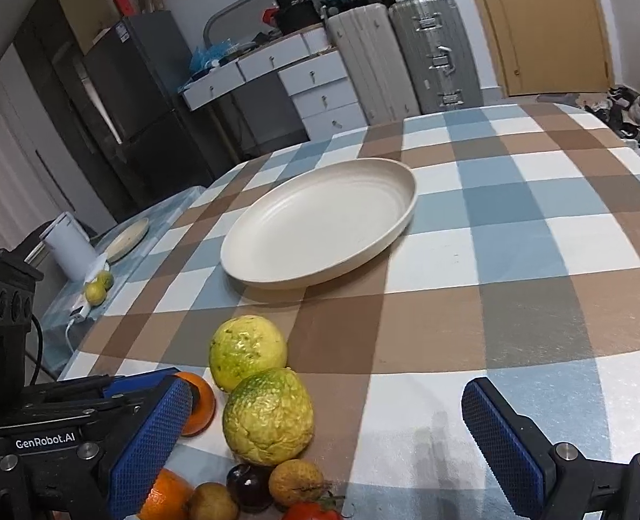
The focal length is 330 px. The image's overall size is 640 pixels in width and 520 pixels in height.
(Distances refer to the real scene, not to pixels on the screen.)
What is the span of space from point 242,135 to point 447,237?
7.668 feet

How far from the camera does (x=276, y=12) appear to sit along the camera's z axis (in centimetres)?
147.8

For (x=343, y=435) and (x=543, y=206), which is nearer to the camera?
(x=343, y=435)

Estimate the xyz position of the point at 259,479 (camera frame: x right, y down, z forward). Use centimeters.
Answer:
(-3.1, 10.7, 13.4)

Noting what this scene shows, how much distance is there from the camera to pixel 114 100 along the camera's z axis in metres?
1.865

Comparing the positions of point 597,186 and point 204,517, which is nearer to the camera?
point 204,517

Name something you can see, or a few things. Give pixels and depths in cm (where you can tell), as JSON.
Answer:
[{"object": "dark fridge", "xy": [133, 106], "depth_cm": 188.0}, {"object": "tan door", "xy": [532, 4]}]

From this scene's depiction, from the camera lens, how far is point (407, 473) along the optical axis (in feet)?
0.421

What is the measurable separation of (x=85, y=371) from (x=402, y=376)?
362 mm

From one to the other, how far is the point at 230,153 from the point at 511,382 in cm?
243.4

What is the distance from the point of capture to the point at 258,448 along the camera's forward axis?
135 mm

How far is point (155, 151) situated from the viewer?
6.944 feet

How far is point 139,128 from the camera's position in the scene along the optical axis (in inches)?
78.87

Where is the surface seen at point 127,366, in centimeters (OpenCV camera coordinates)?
(-19.5, 10.3, 27.9)

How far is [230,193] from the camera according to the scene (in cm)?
54.6

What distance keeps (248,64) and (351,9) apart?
0.648 meters

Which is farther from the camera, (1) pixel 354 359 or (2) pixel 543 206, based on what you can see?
(2) pixel 543 206

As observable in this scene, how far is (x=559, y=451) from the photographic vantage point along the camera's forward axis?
0.057m
